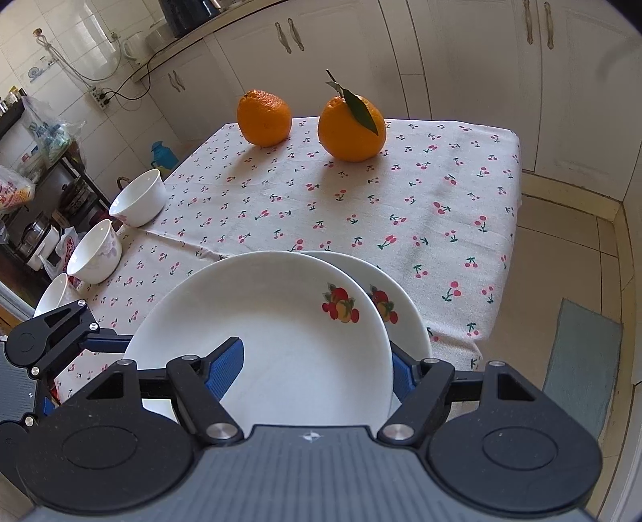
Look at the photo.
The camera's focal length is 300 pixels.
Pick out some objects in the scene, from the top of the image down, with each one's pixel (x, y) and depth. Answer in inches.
1. white kitchen cabinet: [285, 49]; 35.4 in
2. white kitchen cabinet: [190, 89]; 52.1 in
3. orange fruit: [264, 119]; 15.3 in
4. orange fruit: [339, 133]; 11.9 in
5. blue plastic bottle: [164, 160]; 62.2 in
6. white bowl: [145, 197]; 15.4 in
7. white bowl: [98, 253]; 13.7 in

